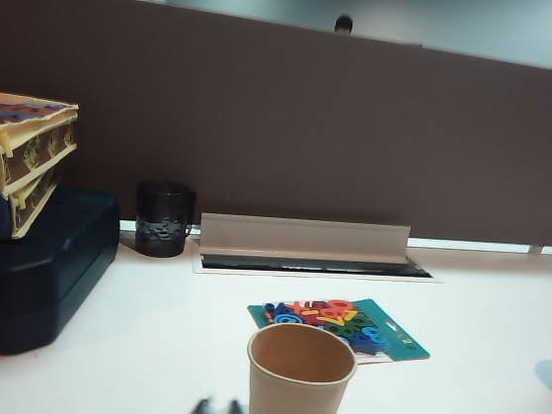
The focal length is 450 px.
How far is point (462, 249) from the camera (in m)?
0.89
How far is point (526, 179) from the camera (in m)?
0.84
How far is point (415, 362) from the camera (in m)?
0.49
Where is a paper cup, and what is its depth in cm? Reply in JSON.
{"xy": [300, 365], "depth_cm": 35.1}
